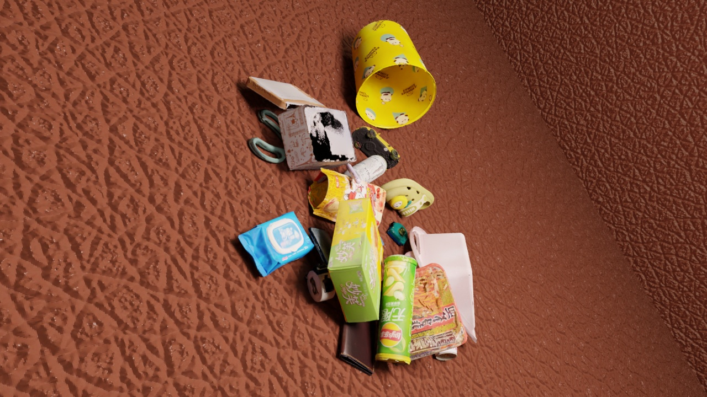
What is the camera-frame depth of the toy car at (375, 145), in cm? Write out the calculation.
Opposite edges: (354, 130), (394, 166)
True size parallel to the image plane ≈ 14.6 cm
Size in pixels = √((394 − 354)² + (166 − 130)²) = 54 px
Focal length ≈ 510 px
Distance from the camera = focal length × true size ÷ size in pixels = 510 × 14.6 ÷ 54 = 137.9 cm
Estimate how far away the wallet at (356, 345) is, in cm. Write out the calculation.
Opposite edges: (368, 322), (368, 375)
True size parallel to the image plane ≈ 10.7 cm
Size in pixels = 375 − 322 = 53 px
Distance from the camera = focal length × true size ÷ size in pixels = 510 × 10.7 ÷ 53 = 103.0 cm
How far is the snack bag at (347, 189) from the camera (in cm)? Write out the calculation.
Opposite edges: (308, 188), (383, 214)
True size parallel to the image plane ≈ 18.5 cm
Size in pixels = √((383 − 308)² + (214 − 188)²) = 79 px
Distance from the camera = focal length × true size ÷ size in pixels = 510 × 18.5 ÷ 79 = 119.4 cm
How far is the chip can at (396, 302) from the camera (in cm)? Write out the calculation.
Opposite edges: (400, 254), (393, 362)
True size parallel to the image plane ≈ 22.4 cm
Size in pixels = √((400 − 393)² + (362 − 254)²) = 108 px
Distance from the camera = focal length × true size ÷ size in pixels = 510 × 22.4 ÷ 108 = 105.8 cm
